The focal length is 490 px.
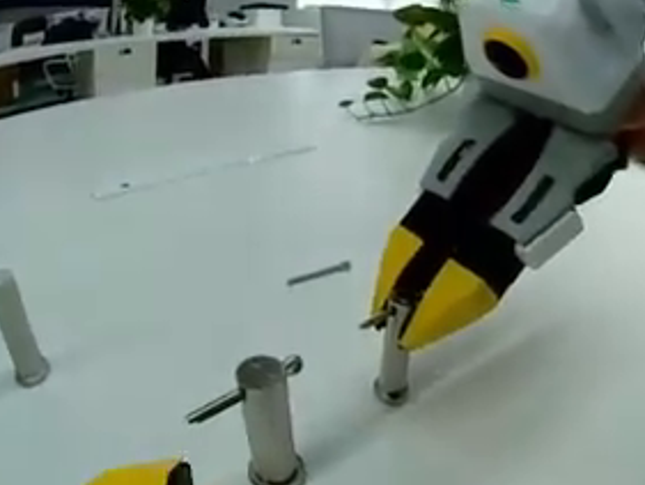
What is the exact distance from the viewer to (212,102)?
0.886 meters

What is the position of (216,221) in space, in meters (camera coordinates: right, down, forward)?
(-0.097, -0.019, 0.434)

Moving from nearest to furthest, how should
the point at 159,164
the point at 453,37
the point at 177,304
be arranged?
the point at 177,304 < the point at 159,164 < the point at 453,37

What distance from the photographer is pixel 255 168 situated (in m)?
0.557

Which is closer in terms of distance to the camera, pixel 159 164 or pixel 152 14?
pixel 159 164

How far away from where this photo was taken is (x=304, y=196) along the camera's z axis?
0.491 meters

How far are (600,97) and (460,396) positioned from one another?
17.0 centimetres

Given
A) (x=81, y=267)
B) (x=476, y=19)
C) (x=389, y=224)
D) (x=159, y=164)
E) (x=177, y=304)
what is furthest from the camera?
(x=159, y=164)

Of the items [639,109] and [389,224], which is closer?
[639,109]

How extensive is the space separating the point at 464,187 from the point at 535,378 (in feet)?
0.411

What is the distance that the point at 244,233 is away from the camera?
417 mm

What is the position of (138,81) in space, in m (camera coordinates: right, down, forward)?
(-1.124, -0.912, 2.607)

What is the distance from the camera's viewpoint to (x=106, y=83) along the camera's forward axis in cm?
252.2

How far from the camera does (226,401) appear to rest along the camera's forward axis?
168 mm

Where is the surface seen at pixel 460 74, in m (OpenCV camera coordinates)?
(0.224, -0.290, 0.774)

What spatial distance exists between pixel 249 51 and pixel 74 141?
2.874 m

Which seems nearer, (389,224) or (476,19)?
(476,19)

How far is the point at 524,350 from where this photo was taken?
282mm

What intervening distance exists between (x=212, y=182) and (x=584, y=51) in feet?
1.385

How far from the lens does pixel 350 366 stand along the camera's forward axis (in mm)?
273

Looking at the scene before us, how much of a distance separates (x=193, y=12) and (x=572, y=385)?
376.9cm

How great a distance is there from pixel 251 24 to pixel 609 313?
372.5 cm

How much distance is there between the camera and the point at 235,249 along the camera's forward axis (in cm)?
39.0
